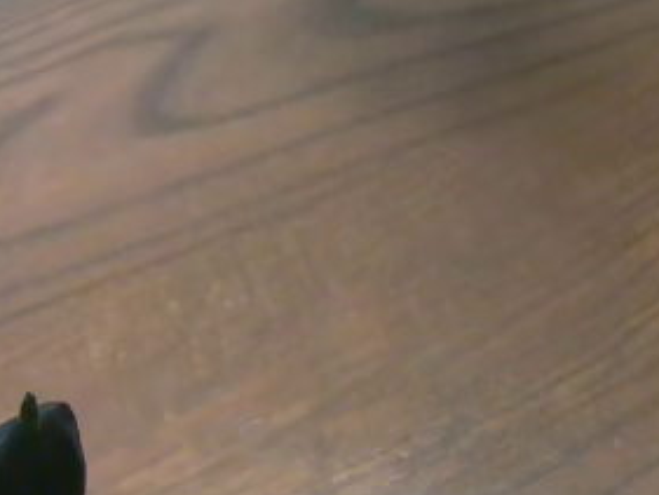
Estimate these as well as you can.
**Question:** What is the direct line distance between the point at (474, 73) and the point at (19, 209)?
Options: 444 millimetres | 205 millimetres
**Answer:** 205 millimetres

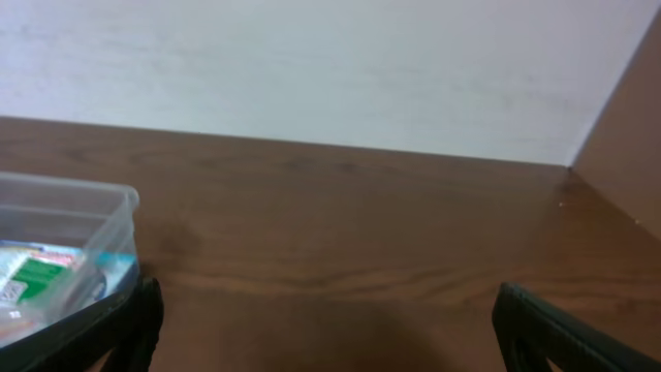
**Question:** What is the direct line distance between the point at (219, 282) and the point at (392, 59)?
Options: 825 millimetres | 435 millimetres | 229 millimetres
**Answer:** 435 millimetres

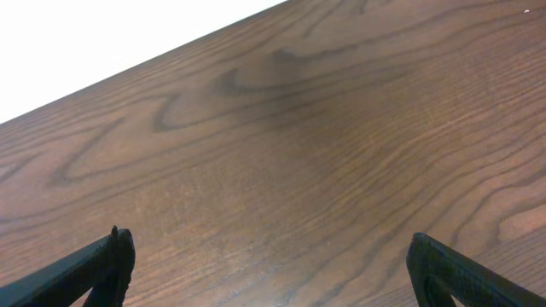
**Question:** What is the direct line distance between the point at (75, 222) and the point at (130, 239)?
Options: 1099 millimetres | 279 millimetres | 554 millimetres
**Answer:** 279 millimetres

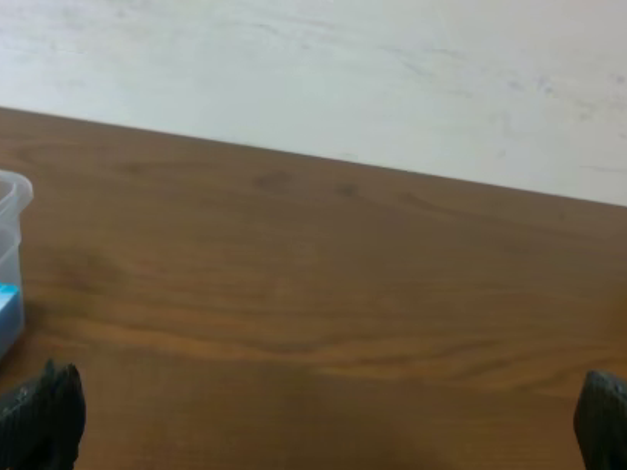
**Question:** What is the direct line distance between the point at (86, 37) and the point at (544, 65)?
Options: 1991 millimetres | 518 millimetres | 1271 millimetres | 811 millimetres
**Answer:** 518 millimetres

